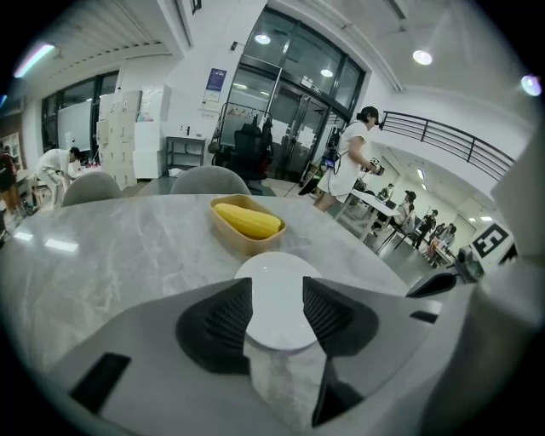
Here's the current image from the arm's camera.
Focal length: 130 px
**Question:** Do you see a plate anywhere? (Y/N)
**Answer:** Y

